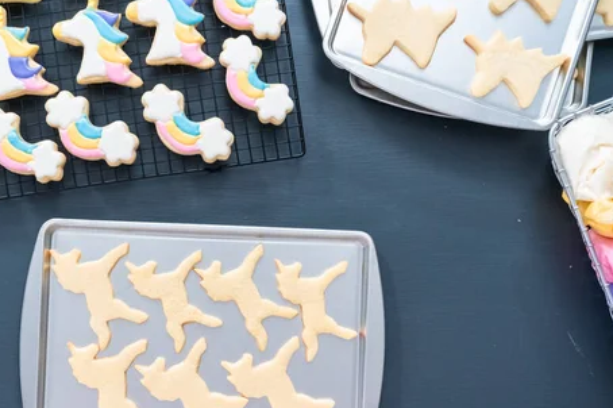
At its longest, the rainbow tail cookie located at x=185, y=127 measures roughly 98 mm.
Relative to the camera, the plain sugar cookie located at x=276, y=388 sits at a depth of 1046 mm.
